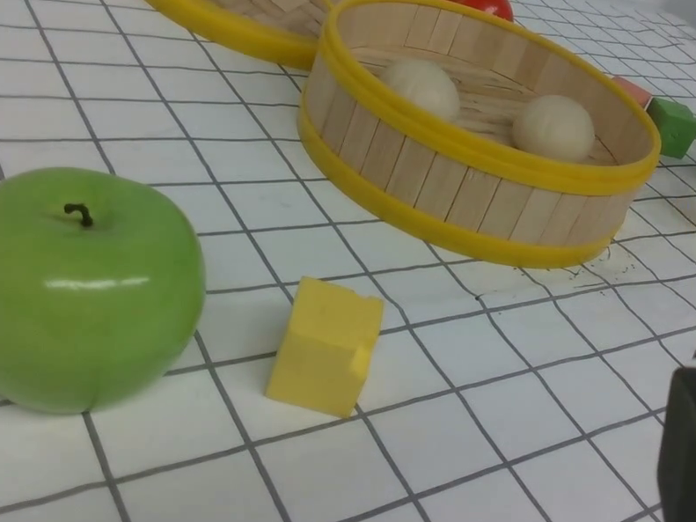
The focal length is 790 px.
**What's nearer the camera in this picture, the green apple or the yellow cube at x=323, y=360?
A. the green apple
B. the yellow cube**
A. the green apple

**What size is the yellow cube at x=323, y=360 along its longest edge?
A. 23 cm
B. 10 cm
C. 5 cm
D. 50 cm**
C. 5 cm

**Looking at this photo, what's the depth of the green cube at x=678, y=125?
A. 15 cm
B. 64 cm
C. 30 cm**
B. 64 cm

**Can you tell whether the yellow cube at x=323, y=360 is broader than 5.9 cm?
A. No
B. Yes**
A. No

**Say how far the yellow cube at x=323, y=360 is from the green cube at x=678, y=125.
A. 88 cm
B. 22 cm
C. 44 cm
D. 179 cm**
C. 44 cm

